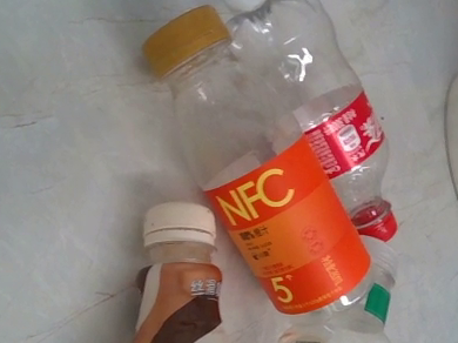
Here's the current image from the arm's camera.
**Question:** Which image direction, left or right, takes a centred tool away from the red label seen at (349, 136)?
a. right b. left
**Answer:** b

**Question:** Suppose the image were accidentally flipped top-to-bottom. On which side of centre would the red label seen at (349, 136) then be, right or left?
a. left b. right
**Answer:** b

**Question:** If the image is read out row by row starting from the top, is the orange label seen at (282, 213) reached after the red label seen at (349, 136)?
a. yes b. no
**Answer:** a

